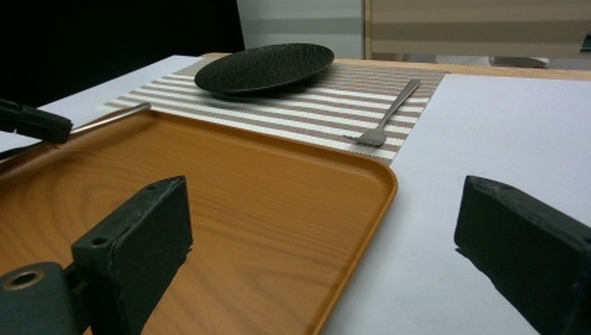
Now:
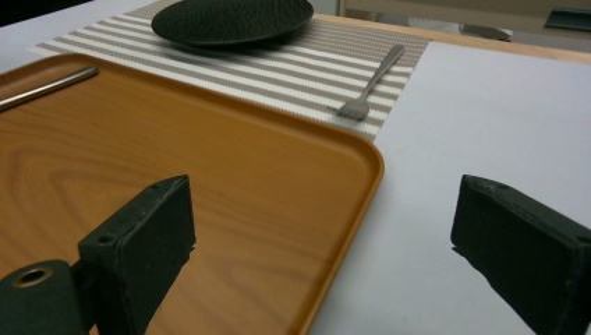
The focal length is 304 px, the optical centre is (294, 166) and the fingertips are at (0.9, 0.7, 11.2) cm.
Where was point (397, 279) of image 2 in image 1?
[412, 286]
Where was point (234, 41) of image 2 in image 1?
[264, 87]
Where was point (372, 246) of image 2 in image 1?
[388, 256]
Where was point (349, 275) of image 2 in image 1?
[365, 282]
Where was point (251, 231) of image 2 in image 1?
[276, 244]
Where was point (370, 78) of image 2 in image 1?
[387, 110]
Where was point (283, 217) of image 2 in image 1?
[305, 232]
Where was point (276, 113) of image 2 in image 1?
[300, 145]
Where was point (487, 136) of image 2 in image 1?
[503, 154]
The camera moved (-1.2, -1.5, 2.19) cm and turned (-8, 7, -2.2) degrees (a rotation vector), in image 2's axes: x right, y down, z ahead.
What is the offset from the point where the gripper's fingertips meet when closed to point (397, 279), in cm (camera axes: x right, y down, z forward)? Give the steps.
Same point in image 1: (412, 286)
Lens distortion: small
Without the rotation = (412, 286) rotated by (8, -7, 2.2) degrees = (363, 239)
Disparity in y = 239 - 279 = -40 px
Pixels from centre = 239 - 166 = 73 px
Depth = (focal length × move down - pixels from centre × move ahead) / disparity = (304 × (-1.5) - 73 × 2.19) / (-40) = (-456 - 159.87) / (-40) = -615.87 / (-40) = 15.4 cm
Right of the camera = (x - centre x) × depth / focal length = (397 - 294) × 15.4 / 304 = 5.2 cm
Down from the camera = (y - centre y) × depth / focal length = (279 - 166) × 15.4 / 304 = 5.7 cm
From the fingertips = (right, down, depth) - fingertips = (5.2, 5.7, 15.4) - (0.9, 0.7, 11.2) = (4.3, 5.0, 4.2) cm
Between the fingers? no
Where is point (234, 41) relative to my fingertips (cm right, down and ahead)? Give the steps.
Same point in image 1: (264, 87)
Lens distortion: small
Without the rotation = (264, 87) rotated by (8, -7, 2.2) degrees = (228, 36)
Disparity in x = 228 - 234 = -6 px, too small to triangulate
Depth by eye ≈ 32.1 cm
Right of the camera ≈ -6.4 cm
Down from the camera ≈ -13.4 cm
From the fingertips = (right, down, depth) - fingertips = (-6.4, -13.4, 32.1) - (0.9, 0.7, 11.2) = (-7.3, -14.1, 20.9) cm
Between the fingers? no
